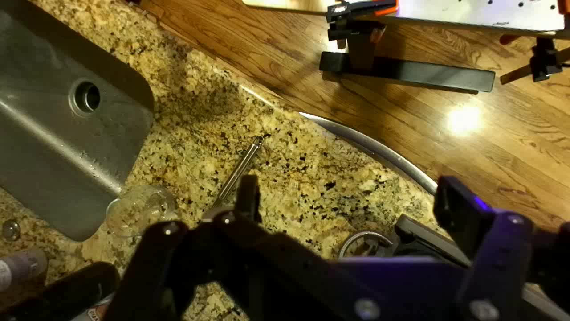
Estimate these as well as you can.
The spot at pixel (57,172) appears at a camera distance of 0.892 m.
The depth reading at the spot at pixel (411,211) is 0.542 m.
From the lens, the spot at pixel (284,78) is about 1.531 m away.
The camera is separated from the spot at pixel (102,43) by 0.643 m.
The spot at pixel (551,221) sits 1.325 m from the camera.
